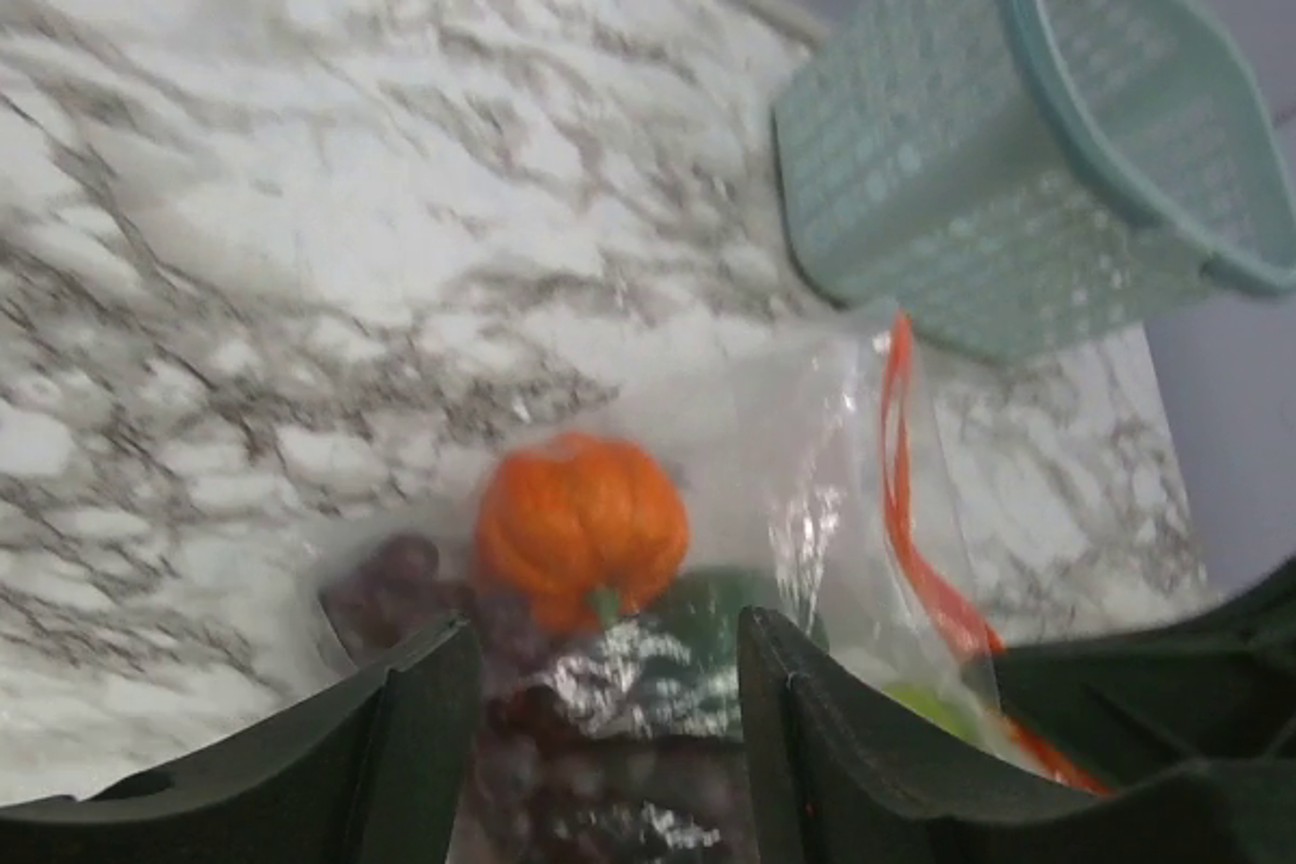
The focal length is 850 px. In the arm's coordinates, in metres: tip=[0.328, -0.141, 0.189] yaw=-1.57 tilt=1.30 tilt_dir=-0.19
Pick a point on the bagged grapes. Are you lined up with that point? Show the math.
Bagged grapes: pixel (597, 834)
Going straight down, the gripper lands at: (329, 729)
Error right in the picture ≈ 0.063 m
Error up in the picture ≈ -0.033 m
Picture right, in the arm's axes = (cos(yaw), sin(yaw)) = (cos(-1.57), sin(-1.57)) = (0.001, -1.000)
Picture up, in the arm's axes = (-sin(yaw), cos(yaw)) = (1.000, 0.001)
Move = error right × picture right + error up × picture up = 0.063 × (0.001, -1.000) + (-0.033) × (1.000, 0.001) = (-0.033, -0.063) m
New position = tip + move = (0.328, -0.141) + (-0.033, -0.063) = (0.295, -0.204) m
Distance to move = √((-0.033)² + (-0.063)²) = 0.071 m
Lined up (within 0.02 m)? 0.071 ≥ 0.02, so no
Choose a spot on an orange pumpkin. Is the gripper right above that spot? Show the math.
Orange pumpkin: pixel (582, 521)
Going straight down, the gripper lands at: (329, 729)
Error right in the picture ≈ 0.052 m
Error up in the picture ≈ 0.061 m
Picture right, in the arm's axes = (cos(yaw), sin(yaw)) = (cos(-1.57), sin(-1.57)) = (0.001, -1.000)
Picture up, in the arm's axes = (-sin(yaw), cos(yaw)) = (1.000, 0.001)
Move = error right × picture right + error up × picture up = 0.052 × (0.001, -1.000) + 0.061 × (1.000, 0.001) = (0.061, -0.052) m
New position = tip + move = (0.328, -0.141) + (0.061, -0.052) = (0.389, -0.193) m
Distance to move = √(0.061² + (-0.052)²) = 0.080 m
Lined up (within 0.02 m)? 0.080 ≥ 0.02, so no
